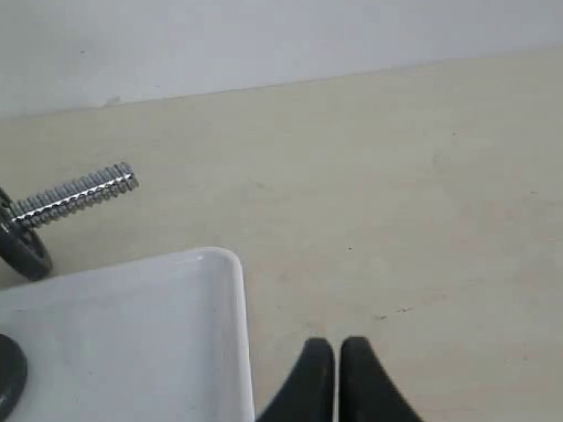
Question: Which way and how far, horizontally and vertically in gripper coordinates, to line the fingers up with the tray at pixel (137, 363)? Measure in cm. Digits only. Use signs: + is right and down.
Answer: -12.5, 12.3

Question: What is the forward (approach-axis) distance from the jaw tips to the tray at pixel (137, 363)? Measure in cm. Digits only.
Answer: 18.8

